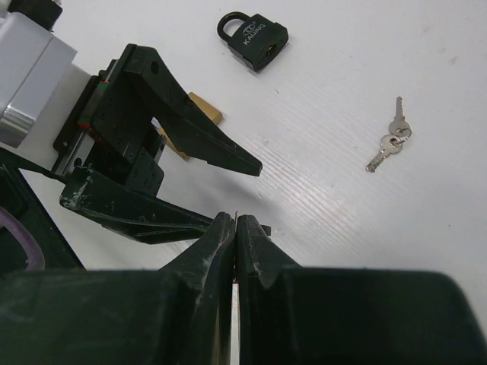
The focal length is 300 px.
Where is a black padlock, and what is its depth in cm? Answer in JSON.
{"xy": [259, 39], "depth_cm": 33.2}
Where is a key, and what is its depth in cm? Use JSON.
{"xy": [391, 144], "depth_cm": 29.3}
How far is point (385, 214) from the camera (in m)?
0.281
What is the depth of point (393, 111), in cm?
30.4
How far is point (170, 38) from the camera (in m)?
0.401
